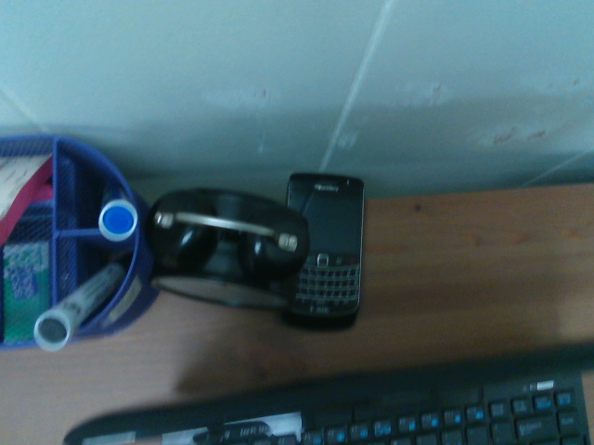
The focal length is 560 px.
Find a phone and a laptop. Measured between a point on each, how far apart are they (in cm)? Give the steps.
Phone: pixel (326, 247), depth ~ 41.8 cm
Laptop: pixel (409, 417), depth ~ 38.4 cm
Difference in the image plane ~ 12.6 cm
Depth difference = 41.8 - 38.4 = 3.4 cm
Straight-line distance = sqrt(difference in the image plane**2 + depth difference**2) = sqrt(12.6**2 + 3.4**2) = 13.1 cm
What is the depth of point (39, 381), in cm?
39.9
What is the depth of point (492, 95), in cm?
34.9
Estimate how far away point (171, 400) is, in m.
0.404
